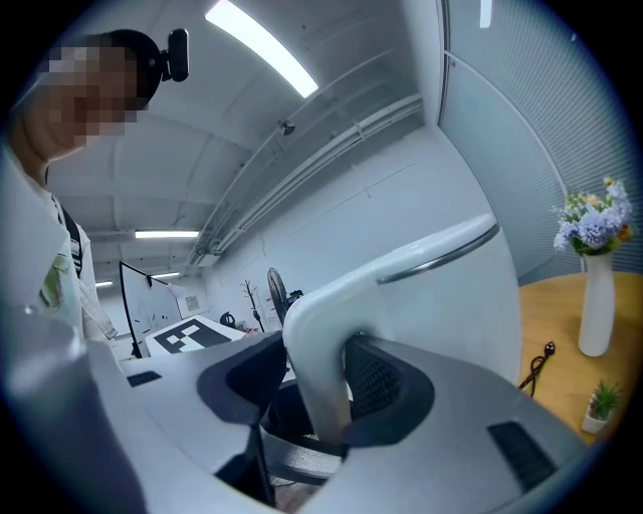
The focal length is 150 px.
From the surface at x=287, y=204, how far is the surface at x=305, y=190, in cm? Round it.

48 centimeters

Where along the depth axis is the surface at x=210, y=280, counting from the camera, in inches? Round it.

189 inches

